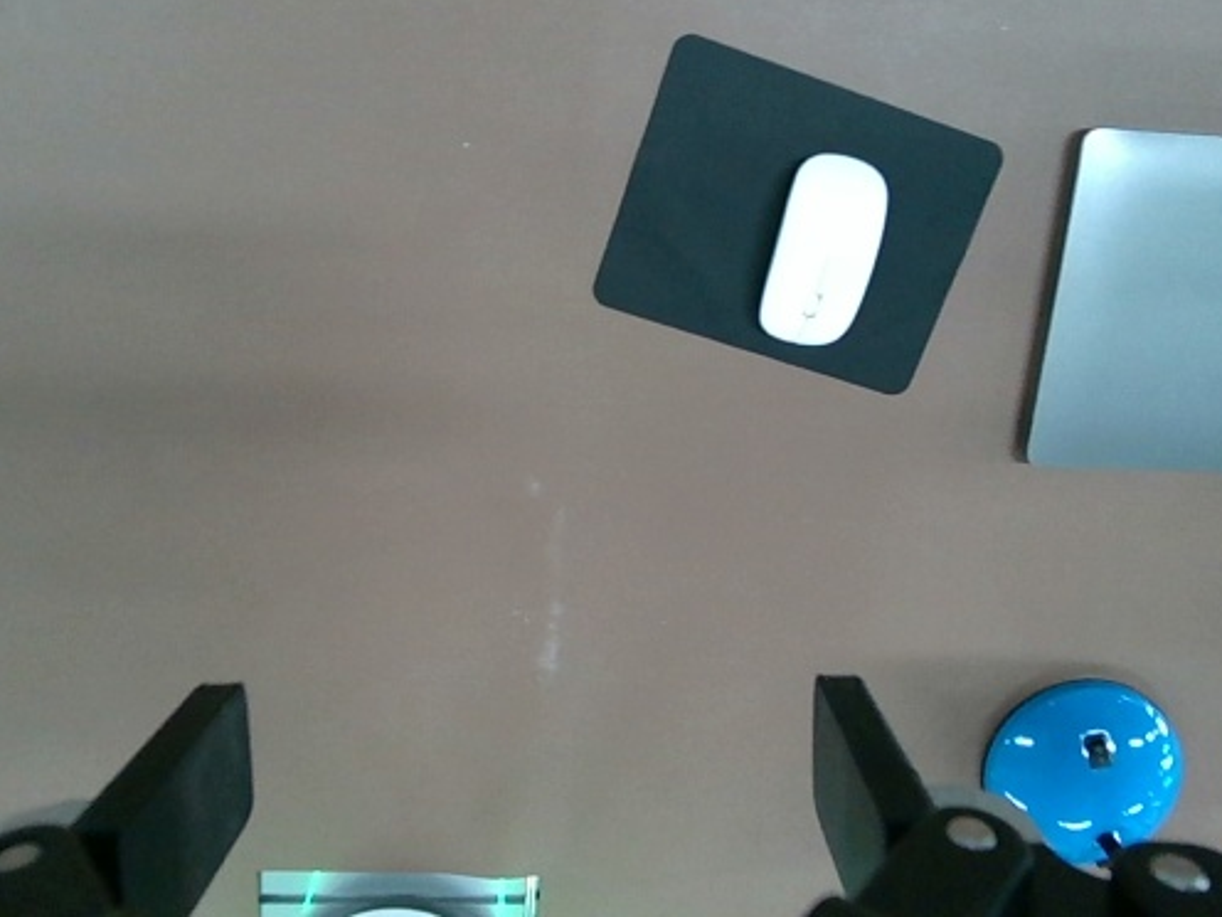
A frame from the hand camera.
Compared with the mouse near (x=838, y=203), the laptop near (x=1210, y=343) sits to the right in the photo.
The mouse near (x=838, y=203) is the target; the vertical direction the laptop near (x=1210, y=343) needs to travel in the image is up.
